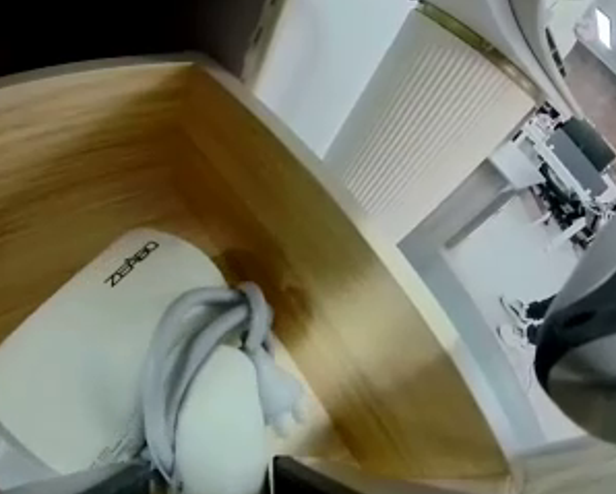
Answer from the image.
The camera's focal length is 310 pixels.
**What's the range from the camera to the white hair dryer located at (89, 362)? In cm, please.**
7.5

**Is pixel (139, 404) in front of pixel (408, 193), as seen from the camera? Return a boolean.**
True

**Which one's nearer, pixel (379, 275) or pixel (172, 290)?**
pixel (172, 290)

**How far into the scene is the handle located at (224, 449), counting from the camera? In cm, please.**
7.1

**How far is it from the white hair dryer located at (89, 362) over to pixel (108, 416)? In cm, please.**
1.8

**how far between pixel (379, 275) and the handle located at (224, 449)
In cm, please.**
8.9

